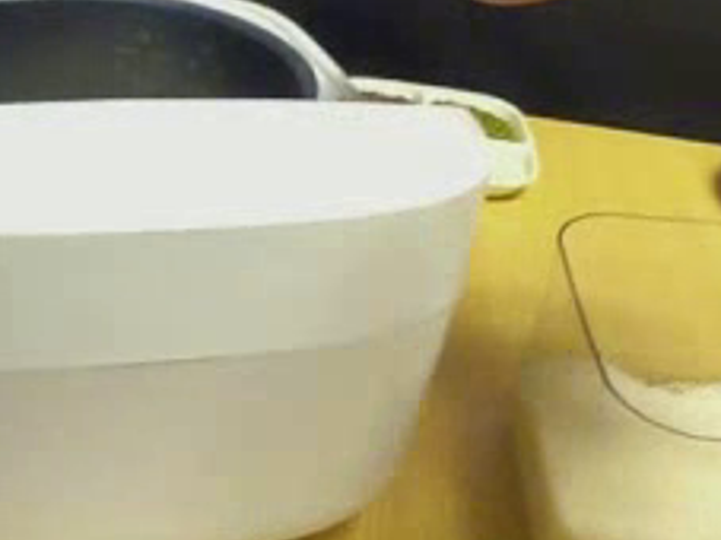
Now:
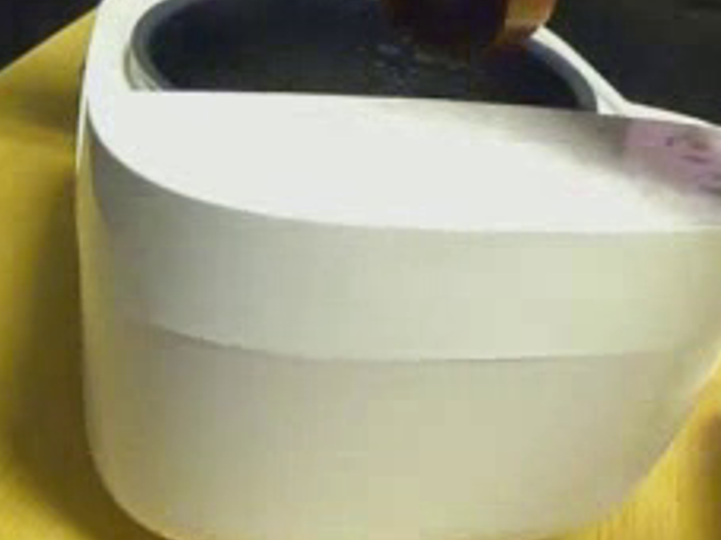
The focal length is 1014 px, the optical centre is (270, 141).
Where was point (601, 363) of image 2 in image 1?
[301, 356]
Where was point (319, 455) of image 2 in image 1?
[27, 467]
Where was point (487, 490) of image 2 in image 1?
[219, 492]
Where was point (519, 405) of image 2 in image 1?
[225, 404]
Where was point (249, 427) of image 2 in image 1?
out of view
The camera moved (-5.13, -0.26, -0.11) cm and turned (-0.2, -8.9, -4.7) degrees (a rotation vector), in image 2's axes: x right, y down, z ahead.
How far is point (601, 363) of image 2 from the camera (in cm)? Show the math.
In image 1: (301, 356)
Lens distortion: too large to triangulate
Depth ≈ 29.2 cm
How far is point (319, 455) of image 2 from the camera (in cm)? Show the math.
In image 1: (27, 467)
Lens distortion: too large to triangulate
Depth ≈ 30.0 cm
